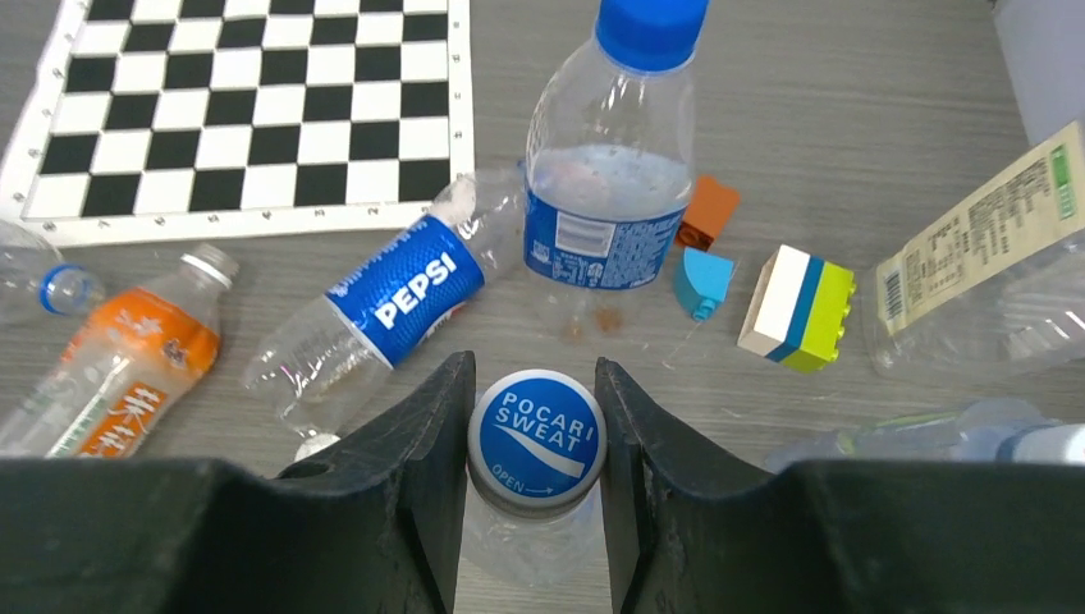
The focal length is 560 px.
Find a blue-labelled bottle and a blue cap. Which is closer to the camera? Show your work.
Blue-labelled bottle: pixel (325, 358), depth ≈ 28.9 cm
Blue cap: pixel (645, 28), depth ≈ 15.0 cm
Depths: 15.0 < 28.9
Closer: blue cap
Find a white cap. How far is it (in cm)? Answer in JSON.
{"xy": [1052, 447], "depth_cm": 16.3}
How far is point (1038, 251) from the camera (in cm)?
22.9
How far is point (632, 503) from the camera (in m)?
0.08
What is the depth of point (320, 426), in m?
0.30
